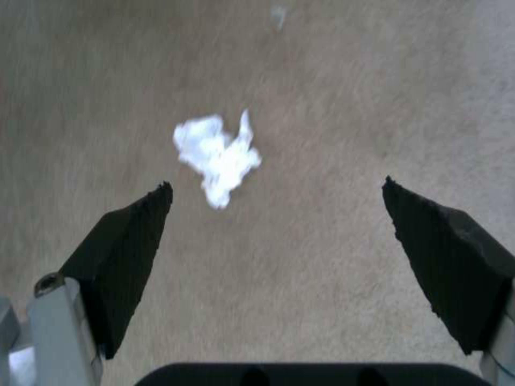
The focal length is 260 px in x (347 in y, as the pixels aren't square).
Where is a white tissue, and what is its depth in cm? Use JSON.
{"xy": [222, 158], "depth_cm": 29.6}
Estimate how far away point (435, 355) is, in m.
0.353
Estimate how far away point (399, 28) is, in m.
0.352
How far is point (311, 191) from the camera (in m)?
0.328
